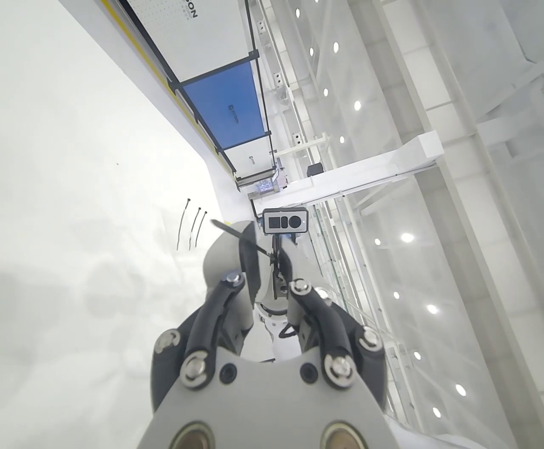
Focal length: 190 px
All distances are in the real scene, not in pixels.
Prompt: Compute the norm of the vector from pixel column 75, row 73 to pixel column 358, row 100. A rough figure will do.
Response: Roughly 14 feet in a straight line.

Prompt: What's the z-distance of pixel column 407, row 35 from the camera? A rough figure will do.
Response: I'd estimate 9 feet.

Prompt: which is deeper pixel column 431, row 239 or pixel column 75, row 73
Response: pixel column 431, row 239

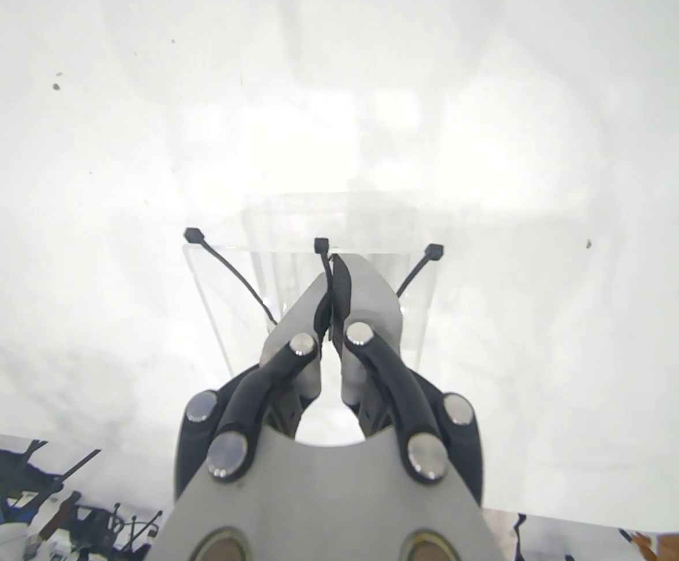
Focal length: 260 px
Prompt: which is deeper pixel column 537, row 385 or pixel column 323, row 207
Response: pixel column 537, row 385

